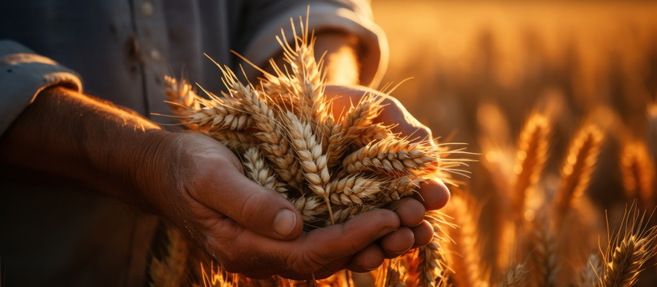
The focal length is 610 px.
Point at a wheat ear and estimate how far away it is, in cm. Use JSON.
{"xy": [266, 130], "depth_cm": 46.0}
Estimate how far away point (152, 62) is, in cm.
64.9
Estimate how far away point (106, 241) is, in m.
0.621
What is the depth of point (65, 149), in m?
0.534
